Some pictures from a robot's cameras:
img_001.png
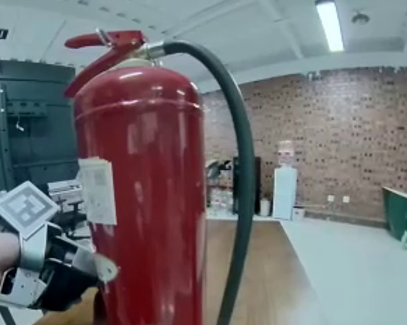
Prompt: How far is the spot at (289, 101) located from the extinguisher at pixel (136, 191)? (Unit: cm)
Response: 408.6 cm

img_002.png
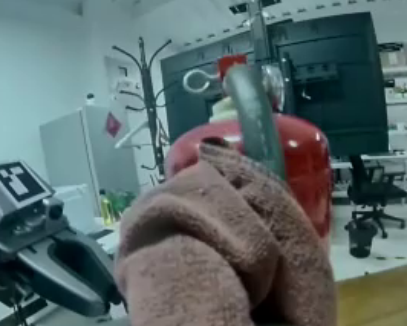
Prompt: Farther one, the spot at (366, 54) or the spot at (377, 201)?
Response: the spot at (377, 201)

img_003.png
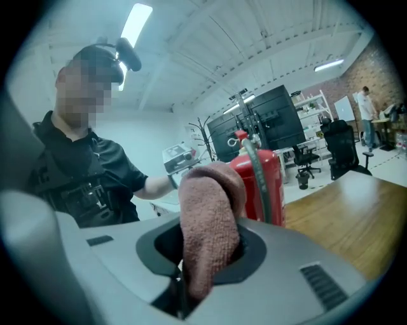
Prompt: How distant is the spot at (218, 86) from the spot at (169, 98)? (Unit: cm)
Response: 132.7 cm

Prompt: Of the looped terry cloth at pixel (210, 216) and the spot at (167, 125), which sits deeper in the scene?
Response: the spot at (167, 125)

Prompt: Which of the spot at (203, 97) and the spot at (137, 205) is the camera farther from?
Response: the spot at (203, 97)

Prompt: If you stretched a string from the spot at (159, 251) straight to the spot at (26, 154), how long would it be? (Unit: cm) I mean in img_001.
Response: 110.8 cm

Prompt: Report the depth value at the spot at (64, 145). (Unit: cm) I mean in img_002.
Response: 157.5 cm

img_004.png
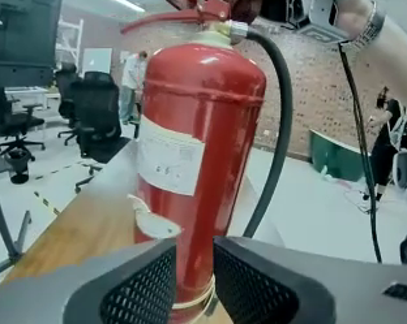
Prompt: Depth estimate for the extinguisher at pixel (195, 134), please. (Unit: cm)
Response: 15.9 cm

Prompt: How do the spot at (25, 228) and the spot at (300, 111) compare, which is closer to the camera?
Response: the spot at (25, 228)

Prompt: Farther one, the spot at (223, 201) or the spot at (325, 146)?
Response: the spot at (325, 146)

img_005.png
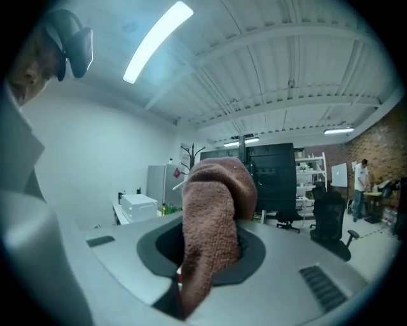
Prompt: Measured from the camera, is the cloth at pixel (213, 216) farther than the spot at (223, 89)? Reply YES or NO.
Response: NO

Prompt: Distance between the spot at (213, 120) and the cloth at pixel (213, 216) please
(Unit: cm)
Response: 276.3 cm

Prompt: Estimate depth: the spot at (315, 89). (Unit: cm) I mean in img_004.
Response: 328.6 cm

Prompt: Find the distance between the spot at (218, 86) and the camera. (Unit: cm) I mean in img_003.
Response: 206.4 cm

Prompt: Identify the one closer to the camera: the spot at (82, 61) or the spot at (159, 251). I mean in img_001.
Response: the spot at (159, 251)

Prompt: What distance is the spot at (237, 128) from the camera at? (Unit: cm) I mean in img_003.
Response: 112.5 cm

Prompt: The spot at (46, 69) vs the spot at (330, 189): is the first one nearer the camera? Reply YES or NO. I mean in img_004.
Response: YES

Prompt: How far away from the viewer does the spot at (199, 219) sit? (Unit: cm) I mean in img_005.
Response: 6.7 cm

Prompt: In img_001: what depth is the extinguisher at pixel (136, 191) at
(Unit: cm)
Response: 15.5 cm

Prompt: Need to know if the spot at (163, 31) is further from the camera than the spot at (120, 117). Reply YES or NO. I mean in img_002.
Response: YES

